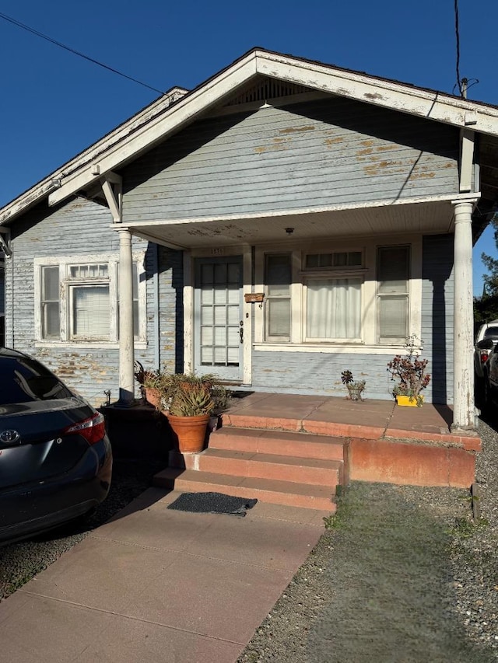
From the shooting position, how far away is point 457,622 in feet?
9.47

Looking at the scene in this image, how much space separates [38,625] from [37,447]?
40.2 inches

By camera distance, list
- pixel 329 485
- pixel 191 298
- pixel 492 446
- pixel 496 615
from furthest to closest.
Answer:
pixel 191 298 → pixel 492 446 → pixel 329 485 → pixel 496 615

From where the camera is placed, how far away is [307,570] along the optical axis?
11.5 ft

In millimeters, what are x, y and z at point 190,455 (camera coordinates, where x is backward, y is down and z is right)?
(-5391, 1328, -631)

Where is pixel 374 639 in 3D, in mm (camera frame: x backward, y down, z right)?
(-2742, 1683, 686)

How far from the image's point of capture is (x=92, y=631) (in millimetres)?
2805

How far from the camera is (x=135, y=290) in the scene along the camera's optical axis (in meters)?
8.78

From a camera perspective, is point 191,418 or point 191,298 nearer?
point 191,418

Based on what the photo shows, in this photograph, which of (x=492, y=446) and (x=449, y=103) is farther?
(x=492, y=446)

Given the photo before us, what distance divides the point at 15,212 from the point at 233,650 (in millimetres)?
8835

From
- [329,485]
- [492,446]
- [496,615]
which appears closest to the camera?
[496,615]

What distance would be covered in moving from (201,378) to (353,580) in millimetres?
3176

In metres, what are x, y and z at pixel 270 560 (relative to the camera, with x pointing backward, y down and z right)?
(-3.65, 1.66, 0.16)

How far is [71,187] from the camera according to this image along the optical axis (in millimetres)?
6555

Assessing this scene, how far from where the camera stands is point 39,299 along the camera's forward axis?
9539 mm

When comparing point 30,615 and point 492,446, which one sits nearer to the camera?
point 30,615

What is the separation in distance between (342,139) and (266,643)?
16.6ft

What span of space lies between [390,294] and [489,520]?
3.80 meters

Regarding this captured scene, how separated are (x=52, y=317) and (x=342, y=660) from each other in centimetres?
837

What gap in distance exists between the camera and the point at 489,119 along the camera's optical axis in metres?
4.88

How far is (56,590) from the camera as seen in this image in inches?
128

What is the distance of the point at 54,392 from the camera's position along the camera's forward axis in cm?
384
